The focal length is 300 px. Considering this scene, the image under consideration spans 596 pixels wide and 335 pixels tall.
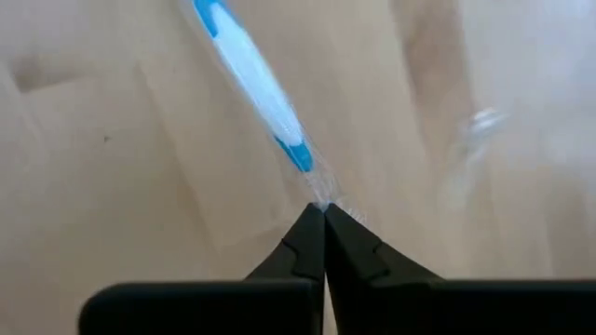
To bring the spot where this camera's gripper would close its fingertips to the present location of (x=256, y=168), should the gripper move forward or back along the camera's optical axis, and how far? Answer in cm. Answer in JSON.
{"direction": "forward", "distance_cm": 4.9}

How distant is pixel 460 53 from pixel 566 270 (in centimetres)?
20.6

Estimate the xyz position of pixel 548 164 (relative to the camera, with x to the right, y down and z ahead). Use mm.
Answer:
(191, -1, 227)

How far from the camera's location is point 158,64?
0.139 metres

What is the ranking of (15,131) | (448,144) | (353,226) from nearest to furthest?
(353,226) → (15,131) → (448,144)

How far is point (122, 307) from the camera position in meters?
0.035

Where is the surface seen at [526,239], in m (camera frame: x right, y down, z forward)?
(0.176, 0.057, 0.229)

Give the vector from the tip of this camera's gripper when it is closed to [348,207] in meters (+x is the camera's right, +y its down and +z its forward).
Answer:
(0.020, 0.006, 0.069)

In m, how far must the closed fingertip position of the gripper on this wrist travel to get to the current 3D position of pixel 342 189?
0.068

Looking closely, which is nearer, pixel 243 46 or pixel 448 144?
pixel 243 46

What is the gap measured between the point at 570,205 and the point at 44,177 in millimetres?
348

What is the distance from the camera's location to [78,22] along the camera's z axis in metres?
0.127

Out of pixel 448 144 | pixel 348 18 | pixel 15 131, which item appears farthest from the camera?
pixel 448 144

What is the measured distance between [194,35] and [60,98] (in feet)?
0.209

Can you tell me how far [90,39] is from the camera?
129 millimetres

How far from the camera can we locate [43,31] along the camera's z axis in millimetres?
124

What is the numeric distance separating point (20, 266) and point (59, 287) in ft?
0.057

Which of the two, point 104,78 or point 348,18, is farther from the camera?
point 348,18

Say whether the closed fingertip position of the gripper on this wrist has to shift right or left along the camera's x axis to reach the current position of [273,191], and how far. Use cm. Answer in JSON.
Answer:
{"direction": "left", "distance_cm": 2.3}

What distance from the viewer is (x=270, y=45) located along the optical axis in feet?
0.502

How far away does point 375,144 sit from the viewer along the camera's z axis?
17.9cm

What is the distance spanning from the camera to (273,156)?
160 mm

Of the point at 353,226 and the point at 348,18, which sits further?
the point at 348,18

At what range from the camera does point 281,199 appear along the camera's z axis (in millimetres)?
165

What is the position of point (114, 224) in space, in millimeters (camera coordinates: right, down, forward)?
(-85, 28, 141)

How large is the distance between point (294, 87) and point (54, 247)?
5.32 inches

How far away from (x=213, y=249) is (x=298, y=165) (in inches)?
2.47
